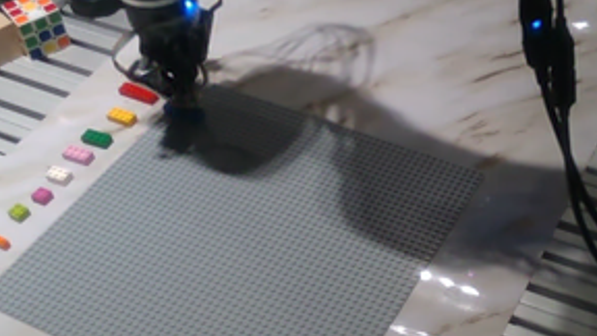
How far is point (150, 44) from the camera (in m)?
1.00
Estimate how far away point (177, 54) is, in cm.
102.8
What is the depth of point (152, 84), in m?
1.02
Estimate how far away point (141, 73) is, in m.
1.01
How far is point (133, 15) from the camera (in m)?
0.98
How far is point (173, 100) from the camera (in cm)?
109.3
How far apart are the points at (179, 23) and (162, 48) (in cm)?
4.4
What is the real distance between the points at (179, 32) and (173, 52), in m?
0.04
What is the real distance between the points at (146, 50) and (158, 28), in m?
0.04
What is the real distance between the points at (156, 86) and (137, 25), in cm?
7.1
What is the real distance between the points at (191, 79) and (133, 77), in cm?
9.0
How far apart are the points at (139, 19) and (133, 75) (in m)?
0.07
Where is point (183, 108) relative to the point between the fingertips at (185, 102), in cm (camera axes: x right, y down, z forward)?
0.0, 0.9, -1.0
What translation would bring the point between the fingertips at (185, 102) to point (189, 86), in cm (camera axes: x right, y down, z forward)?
0.9, -1.7, -1.9
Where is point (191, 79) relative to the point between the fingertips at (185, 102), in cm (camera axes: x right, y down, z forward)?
1.3, -2.2, -2.8
